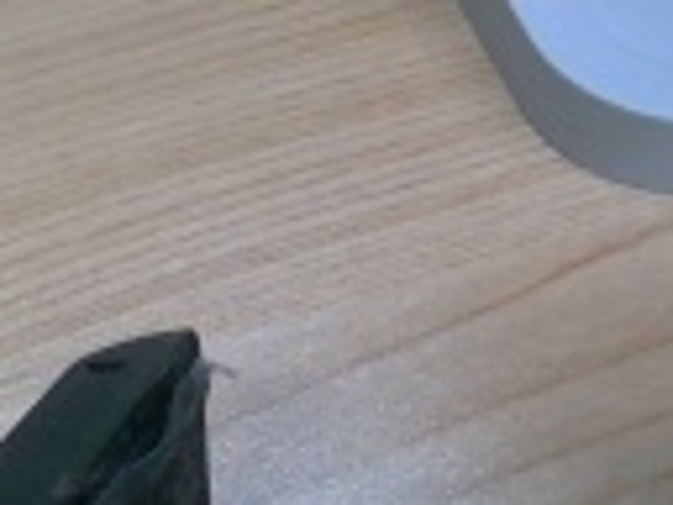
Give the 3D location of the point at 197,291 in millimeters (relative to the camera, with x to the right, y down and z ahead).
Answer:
(-16, 5, 132)

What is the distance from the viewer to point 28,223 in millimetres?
140

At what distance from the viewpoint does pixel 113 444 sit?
0.255 ft

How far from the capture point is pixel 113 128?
149mm

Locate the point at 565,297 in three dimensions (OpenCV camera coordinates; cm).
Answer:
(2.6, 0.5, 12.9)

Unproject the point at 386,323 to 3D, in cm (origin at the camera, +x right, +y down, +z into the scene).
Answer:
(0.6, 0.8, 12.8)

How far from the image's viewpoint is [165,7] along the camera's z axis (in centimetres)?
16.2

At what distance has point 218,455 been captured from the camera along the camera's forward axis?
0.392ft

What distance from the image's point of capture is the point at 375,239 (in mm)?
136

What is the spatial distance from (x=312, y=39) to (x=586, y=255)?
5.0 centimetres

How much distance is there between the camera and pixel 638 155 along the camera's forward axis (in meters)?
0.134

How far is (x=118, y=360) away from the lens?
0.091m

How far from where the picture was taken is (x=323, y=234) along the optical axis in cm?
13.6
